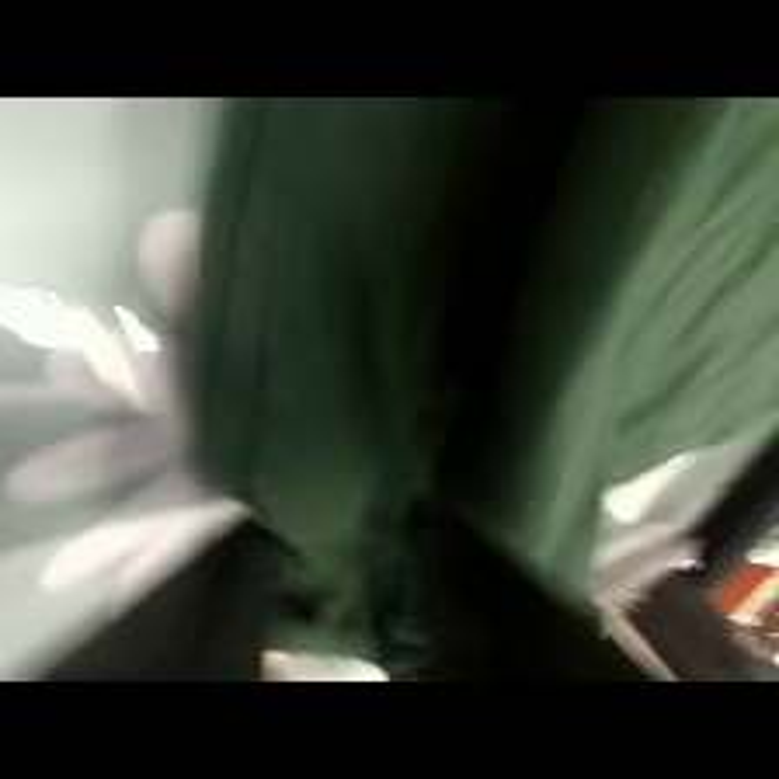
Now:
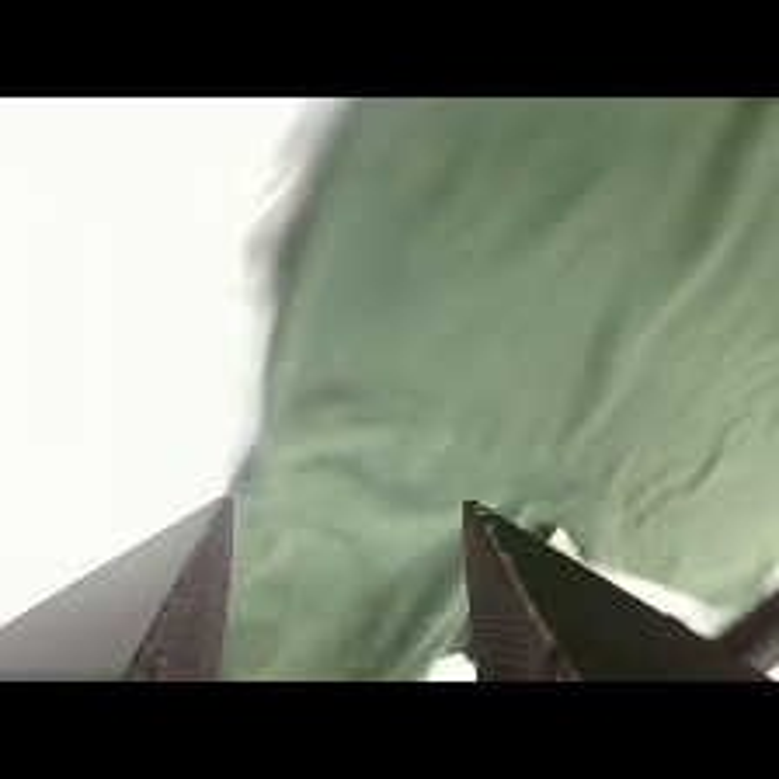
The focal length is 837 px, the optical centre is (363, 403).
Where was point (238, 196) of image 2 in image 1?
out of view
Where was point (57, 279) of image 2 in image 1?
out of view
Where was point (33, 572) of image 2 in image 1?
out of view
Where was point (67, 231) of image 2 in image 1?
out of view
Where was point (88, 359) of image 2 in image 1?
out of view
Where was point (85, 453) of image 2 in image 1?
out of view
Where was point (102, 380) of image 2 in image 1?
out of view
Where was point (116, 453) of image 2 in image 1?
out of view
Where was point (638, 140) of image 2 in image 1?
out of view
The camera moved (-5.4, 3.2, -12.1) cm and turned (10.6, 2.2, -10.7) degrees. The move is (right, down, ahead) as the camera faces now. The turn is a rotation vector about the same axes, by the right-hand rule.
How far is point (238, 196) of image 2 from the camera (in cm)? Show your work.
Same point in image 1: out of view, so can't triangulate
Depth: about 18.5 cm
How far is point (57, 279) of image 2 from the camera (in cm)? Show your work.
Same point in image 1: out of view, so can't triangulate
Depth: about 17.6 cm
